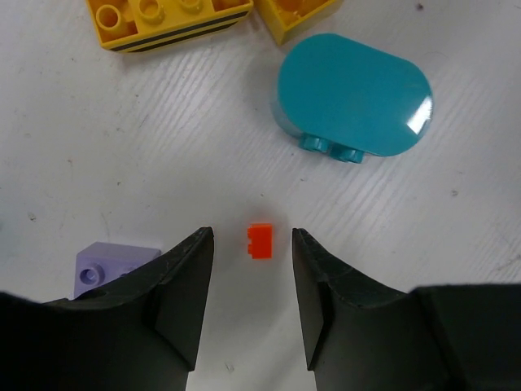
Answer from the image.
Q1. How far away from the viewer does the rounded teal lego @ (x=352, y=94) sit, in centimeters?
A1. approx. 12.0 centimeters

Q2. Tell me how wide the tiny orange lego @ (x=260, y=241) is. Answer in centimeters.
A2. approx. 1.2 centimeters

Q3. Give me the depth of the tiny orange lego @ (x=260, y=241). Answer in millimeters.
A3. approx. 153 millimeters

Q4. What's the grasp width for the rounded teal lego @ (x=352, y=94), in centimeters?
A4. approx. 6.1 centimeters

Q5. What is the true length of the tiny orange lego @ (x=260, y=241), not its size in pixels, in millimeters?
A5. approx. 18 millimeters

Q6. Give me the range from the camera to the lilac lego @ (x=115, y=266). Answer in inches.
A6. approx. 5.4 inches

